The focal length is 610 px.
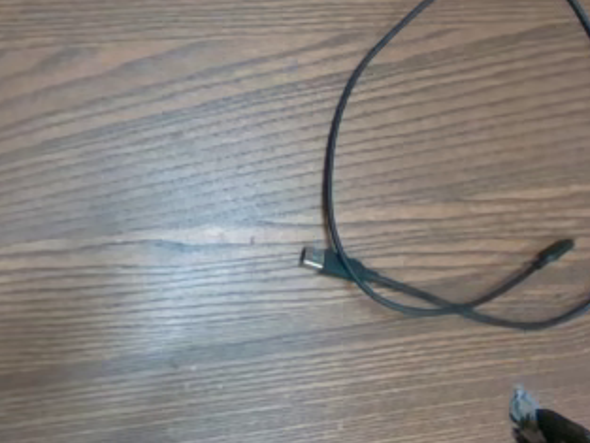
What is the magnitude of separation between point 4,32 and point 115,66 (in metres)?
0.07

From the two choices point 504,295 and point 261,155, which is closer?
point 261,155

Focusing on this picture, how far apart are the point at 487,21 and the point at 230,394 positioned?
1.032 feet

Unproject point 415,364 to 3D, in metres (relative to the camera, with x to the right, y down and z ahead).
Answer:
(0.075, 0.091, 0.403)

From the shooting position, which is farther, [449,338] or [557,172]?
[557,172]

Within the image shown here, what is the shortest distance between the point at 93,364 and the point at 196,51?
0.673 feet

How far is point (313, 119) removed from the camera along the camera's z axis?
1.332 feet

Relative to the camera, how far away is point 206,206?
378 millimetres

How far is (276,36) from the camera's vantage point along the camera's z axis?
407mm

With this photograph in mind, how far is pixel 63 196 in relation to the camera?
1.164ft

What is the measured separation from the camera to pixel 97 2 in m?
0.38

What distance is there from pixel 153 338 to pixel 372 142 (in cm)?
19.0

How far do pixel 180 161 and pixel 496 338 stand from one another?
238mm

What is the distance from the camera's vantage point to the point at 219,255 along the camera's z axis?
0.38m

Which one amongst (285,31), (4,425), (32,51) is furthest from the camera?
(285,31)

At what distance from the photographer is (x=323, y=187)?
1.317 feet

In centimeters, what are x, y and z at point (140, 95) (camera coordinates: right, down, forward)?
(-9.8, -7.9, 37.6)

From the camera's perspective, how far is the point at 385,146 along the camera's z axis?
1.371ft

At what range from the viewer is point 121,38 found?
378mm

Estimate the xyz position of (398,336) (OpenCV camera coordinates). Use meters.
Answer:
(0.065, 0.073, 0.402)

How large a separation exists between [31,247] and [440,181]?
267 mm

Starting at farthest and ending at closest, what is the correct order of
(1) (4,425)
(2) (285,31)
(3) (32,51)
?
1. (2) (285,31)
2. (3) (32,51)
3. (1) (4,425)

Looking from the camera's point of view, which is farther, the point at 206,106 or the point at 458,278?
the point at 458,278
